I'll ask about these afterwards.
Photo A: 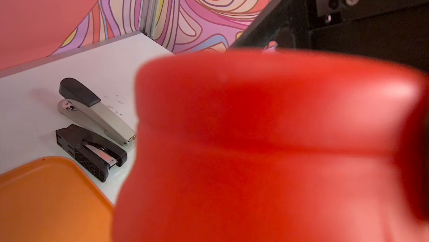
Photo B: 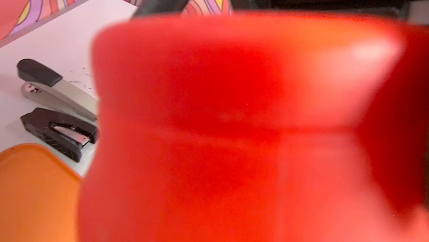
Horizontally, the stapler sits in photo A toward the left.
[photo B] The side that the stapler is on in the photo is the left.
